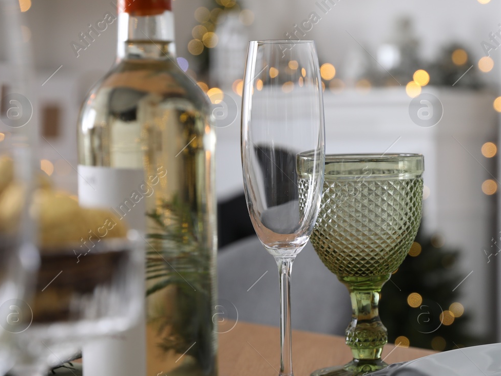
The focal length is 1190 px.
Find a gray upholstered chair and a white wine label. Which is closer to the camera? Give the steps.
Gray upholstered chair: at (264, 288), depth: about 129.0 cm
White wine label: at (129, 345), depth: about 66.7 cm
Comparison: 66.7 < 129.0
Closer: white wine label
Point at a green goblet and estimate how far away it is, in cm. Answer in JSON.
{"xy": [364, 244], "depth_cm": 83.7}
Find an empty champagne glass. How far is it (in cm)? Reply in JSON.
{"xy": [276, 179], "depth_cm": 77.8}
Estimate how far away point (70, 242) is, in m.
0.573
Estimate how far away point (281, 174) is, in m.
0.778
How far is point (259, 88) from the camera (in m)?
0.783
